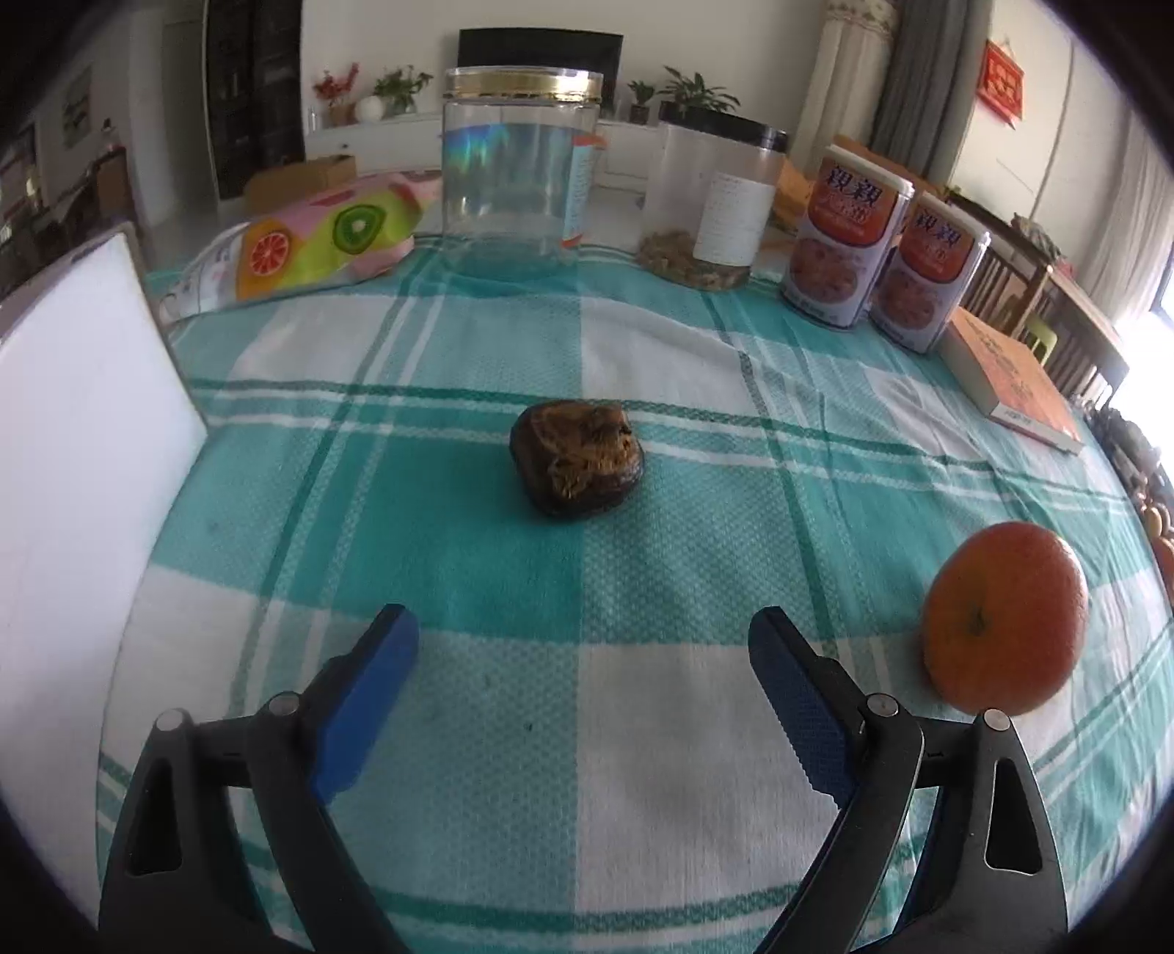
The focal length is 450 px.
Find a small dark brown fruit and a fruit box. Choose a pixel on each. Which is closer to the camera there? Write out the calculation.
Small dark brown fruit: at (577, 452), depth ≈ 13.2 cm
Fruit box: at (271, 190), depth ≈ 162.3 cm
Compare the depths: 13.2 < 162.3
Answer: small dark brown fruit
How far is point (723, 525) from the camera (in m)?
0.150
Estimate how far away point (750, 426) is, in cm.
18.4
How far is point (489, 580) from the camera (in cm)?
12.9
